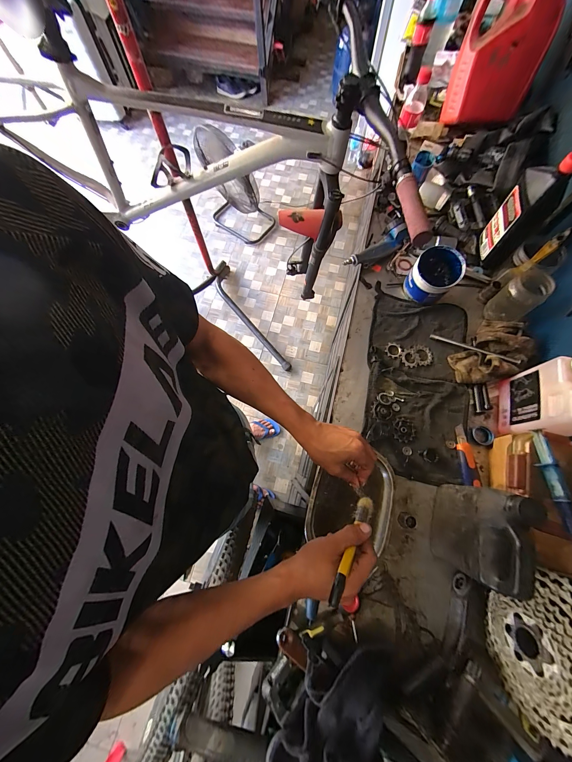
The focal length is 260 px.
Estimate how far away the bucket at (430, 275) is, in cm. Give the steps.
Opposite edges: (406, 297), (459, 252)
Real span parallel to the image plane ~ 16.4 cm
Span in the image = sqrt((459 - 406)**2 + (297 - 252)**2) = 70 px
Distance from the camera = focal length * real span / span in the image = 260 * 16.4 / 70 = 60.9 cm
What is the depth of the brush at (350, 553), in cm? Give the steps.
Opposite edges: (368, 497), (334, 610)
Real span parallel to the image plane ~ 16.5 cm
Span in the image = sqrt((368 - 334)**2 + (610 - 497)**2) = 118 px
Distance from the camera = focal length * real span / span in the image = 260 * 16.5 / 118 = 36.4 cm
